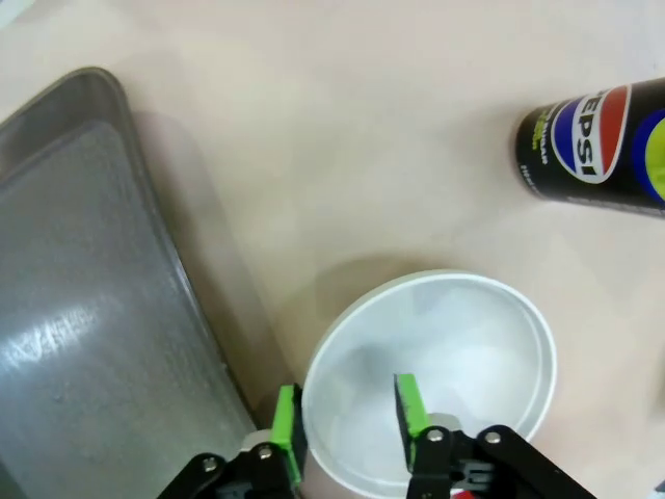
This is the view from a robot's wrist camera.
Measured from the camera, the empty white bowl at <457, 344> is 7 inches away.
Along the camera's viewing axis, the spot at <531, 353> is 6 inches out.
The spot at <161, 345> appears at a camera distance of 7 inches.
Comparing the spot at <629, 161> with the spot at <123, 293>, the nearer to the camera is the spot at <629, 161>.
